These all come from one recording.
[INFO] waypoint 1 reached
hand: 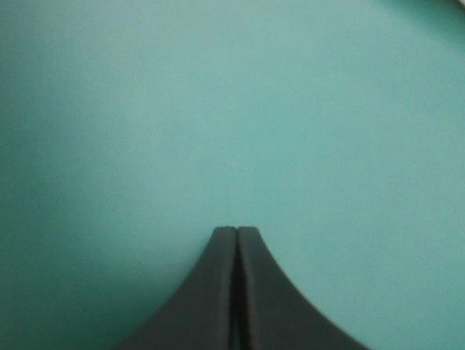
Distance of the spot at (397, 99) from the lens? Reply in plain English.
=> 5.5 inches or so.
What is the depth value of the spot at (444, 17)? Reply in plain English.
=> That's 6.0 inches.
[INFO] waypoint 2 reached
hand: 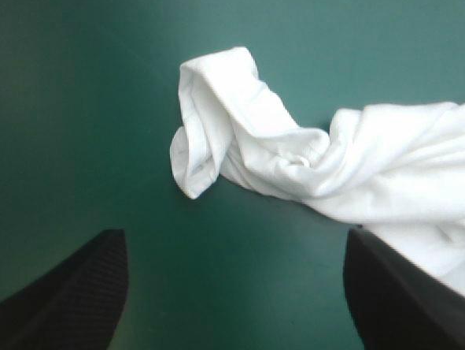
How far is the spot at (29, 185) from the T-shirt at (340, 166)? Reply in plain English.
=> roughly 8.6 inches
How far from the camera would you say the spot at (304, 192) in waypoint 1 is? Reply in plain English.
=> Around 5.0 inches.
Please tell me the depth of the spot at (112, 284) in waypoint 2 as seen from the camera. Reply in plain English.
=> Around 4.3 inches.
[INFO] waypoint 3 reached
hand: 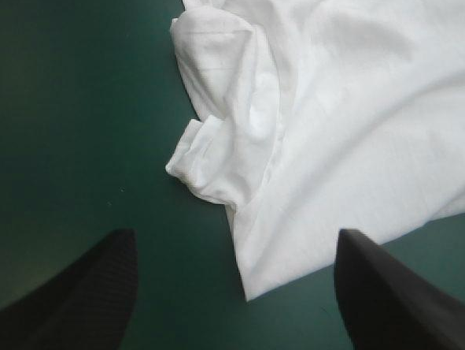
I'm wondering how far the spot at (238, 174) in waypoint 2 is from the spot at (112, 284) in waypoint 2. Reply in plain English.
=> approx 6.8 inches
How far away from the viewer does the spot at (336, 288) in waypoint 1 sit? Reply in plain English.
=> Its depth is about 4.8 inches.
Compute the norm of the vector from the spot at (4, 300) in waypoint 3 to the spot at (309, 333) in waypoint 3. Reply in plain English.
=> Straight line: 8.8 inches.
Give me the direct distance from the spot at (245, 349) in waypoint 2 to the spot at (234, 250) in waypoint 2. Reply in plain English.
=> The distance is about 2.6 inches.
